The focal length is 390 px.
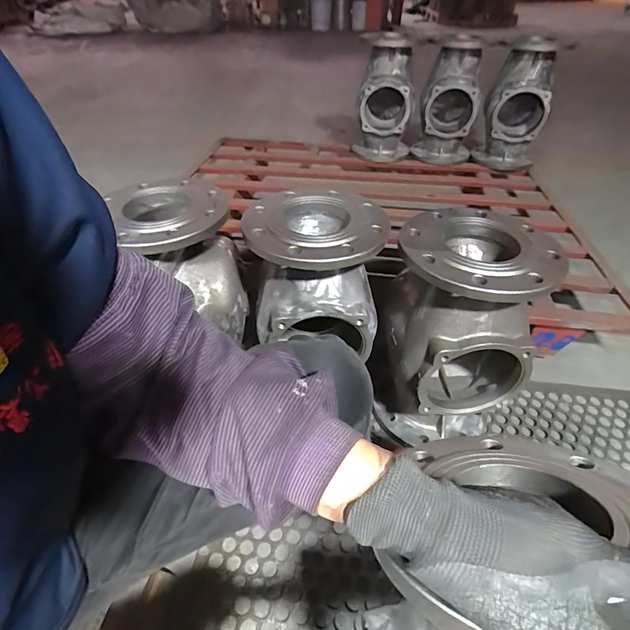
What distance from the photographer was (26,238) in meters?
0.17

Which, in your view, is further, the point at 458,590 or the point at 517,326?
the point at 517,326

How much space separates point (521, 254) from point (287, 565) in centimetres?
54.7

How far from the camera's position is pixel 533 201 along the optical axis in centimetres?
128.0

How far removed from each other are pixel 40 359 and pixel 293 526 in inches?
20.99

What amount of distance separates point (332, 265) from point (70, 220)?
356mm

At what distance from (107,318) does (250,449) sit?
0.361 feet

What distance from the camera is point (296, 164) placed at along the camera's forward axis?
1586 millimetres

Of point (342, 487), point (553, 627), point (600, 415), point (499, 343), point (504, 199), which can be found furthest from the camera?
point (504, 199)

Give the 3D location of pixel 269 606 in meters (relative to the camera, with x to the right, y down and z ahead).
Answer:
(-0.061, 0.395, 0.531)

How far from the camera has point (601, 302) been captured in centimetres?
100.3

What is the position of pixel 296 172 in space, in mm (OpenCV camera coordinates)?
(-73, -562, 1549)

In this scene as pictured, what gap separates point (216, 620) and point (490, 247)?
2.104 feet

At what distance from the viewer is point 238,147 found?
1647 mm

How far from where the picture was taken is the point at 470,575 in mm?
185

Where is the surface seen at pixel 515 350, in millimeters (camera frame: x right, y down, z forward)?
(271, 47, 530)

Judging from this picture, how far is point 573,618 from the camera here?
16.9 centimetres

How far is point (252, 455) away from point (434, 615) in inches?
5.03

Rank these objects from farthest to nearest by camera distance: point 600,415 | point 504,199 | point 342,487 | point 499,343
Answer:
point 504,199
point 600,415
point 499,343
point 342,487

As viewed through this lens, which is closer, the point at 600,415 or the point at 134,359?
the point at 134,359

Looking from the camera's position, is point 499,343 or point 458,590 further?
point 499,343

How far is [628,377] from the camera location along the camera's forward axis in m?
0.89

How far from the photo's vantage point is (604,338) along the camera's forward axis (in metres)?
0.91
